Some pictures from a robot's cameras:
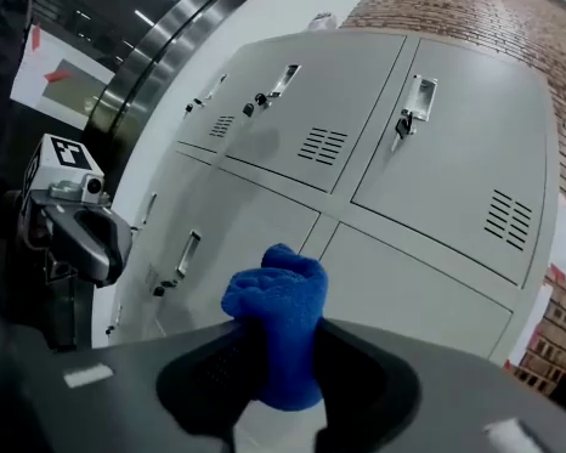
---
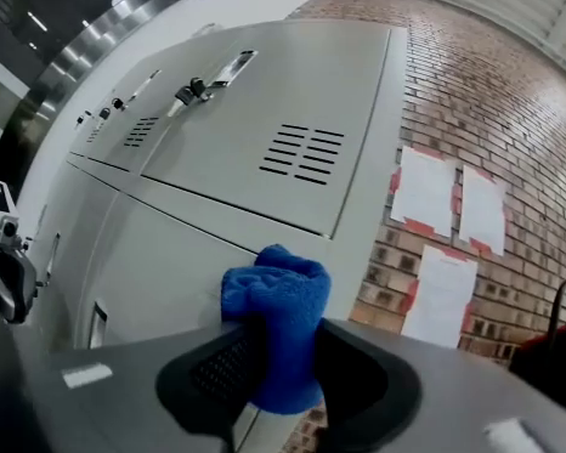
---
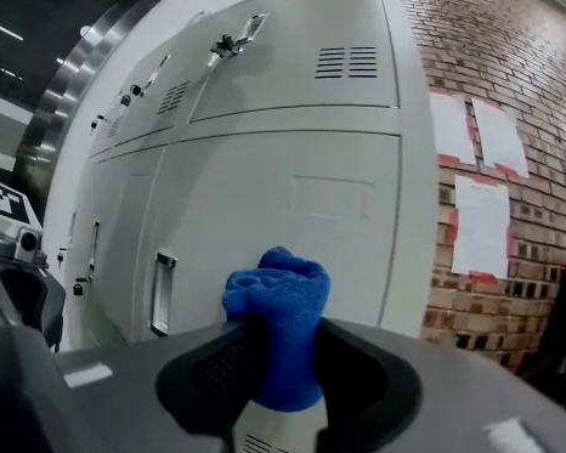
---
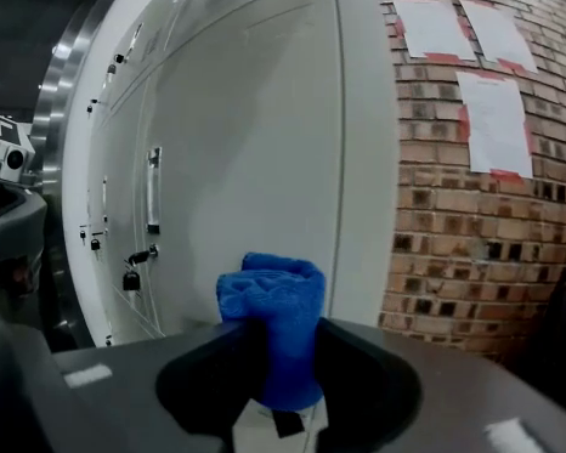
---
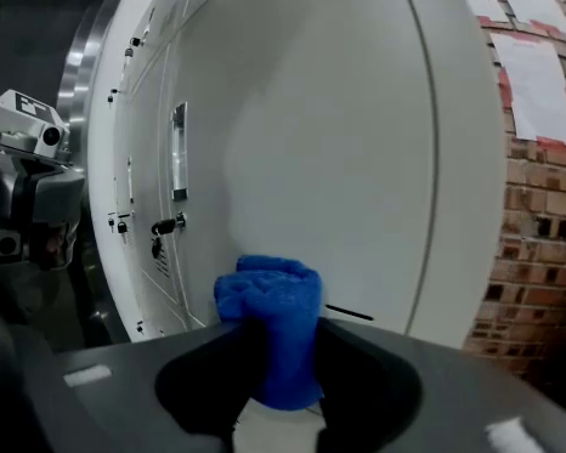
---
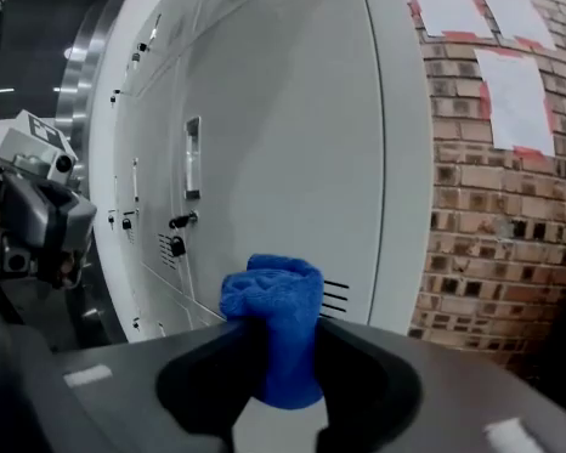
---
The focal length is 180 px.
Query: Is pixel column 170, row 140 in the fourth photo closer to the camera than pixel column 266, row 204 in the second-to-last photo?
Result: No
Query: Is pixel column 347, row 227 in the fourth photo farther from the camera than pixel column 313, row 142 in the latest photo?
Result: No
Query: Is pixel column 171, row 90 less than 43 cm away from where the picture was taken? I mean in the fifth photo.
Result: Yes
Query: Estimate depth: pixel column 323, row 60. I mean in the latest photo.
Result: 10.9 cm
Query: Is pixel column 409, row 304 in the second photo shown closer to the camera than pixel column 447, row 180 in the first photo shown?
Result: No
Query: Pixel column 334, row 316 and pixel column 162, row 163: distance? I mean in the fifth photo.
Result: 26.0 cm
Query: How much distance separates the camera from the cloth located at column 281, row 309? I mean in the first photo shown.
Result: 9.2 cm
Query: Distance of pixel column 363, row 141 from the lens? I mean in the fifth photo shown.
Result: 7.5 cm
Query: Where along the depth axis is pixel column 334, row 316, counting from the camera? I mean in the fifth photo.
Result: 9.8 cm
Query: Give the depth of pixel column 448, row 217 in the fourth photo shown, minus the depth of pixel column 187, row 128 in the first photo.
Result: -20.0 cm
